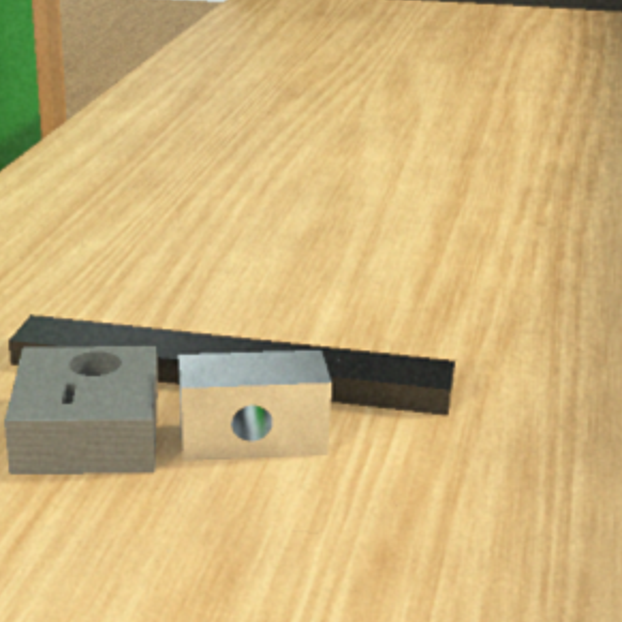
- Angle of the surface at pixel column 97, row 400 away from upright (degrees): 90
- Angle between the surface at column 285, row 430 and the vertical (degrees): 0
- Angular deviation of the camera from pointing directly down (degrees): 65
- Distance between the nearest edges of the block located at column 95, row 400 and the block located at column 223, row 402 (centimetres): 1.0
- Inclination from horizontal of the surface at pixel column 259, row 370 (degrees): 0
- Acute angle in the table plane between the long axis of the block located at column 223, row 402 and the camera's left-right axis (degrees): 8
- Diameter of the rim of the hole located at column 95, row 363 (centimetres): 2.3
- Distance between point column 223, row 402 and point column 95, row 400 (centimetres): 5.4
